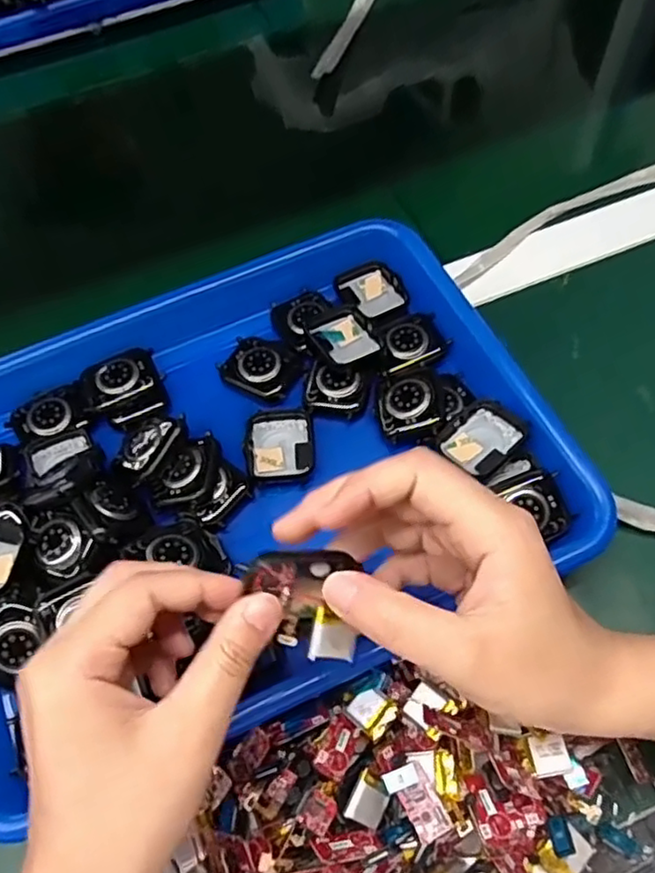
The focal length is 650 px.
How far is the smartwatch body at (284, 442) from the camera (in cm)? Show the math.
Endpoints: (279, 409), (279, 481)
Physical span ≈ 4.0 cm
Apparent span = 481 − 409 = 72 px
Distance = focal length × physical span / apparent span = 650 × 4.0 / 72 = 36.1 cm
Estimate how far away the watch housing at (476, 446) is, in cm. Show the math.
Endpoints: (504, 408), (458, 467)
Physical span ≈ 4.0 cm
Apparent span = √((504 − 458)² + (467 − 408)²) = 75 px
Distance = focal length × physical span / apparent span = 650 × 4.0 / 75 = 34.7 cm
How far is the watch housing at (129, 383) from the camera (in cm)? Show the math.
Endpoints: (88, 407), (160, 376)
Physical span ≈ 4.5 cm
Apparent span = √((160 − 88)² + (407 − 376)²) = 78 px
Distance = focal length × physical span / apparent span = 650 × 4.5 / 78 = 37.5 cm
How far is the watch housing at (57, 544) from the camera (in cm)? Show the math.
Endpoints: (61, 508), (61, 581)
Physical span ≈ 3.5 cm
Apparent span = 581 − 508 = 73 px
Distance = focal length × physical span / apparent span = 650 × 3.5 / 73 = 31.2 cm
